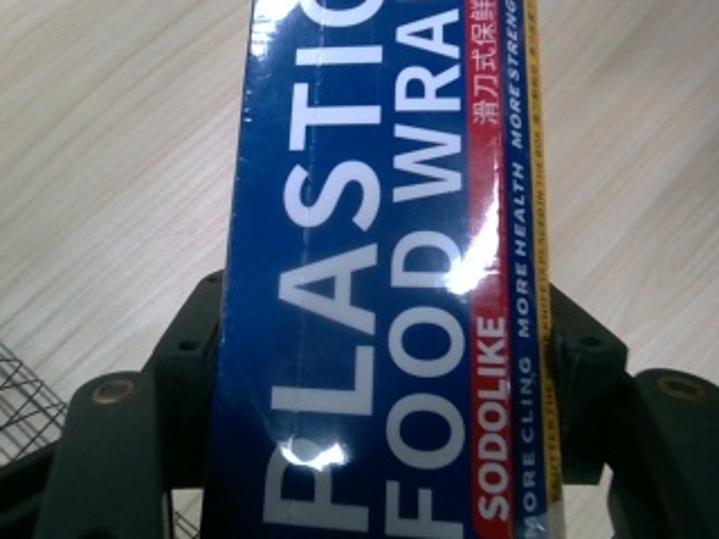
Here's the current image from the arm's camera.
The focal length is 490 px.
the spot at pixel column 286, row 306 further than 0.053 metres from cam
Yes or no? yes
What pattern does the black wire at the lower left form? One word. Grid
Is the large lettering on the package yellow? No, it's white.
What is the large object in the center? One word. Box
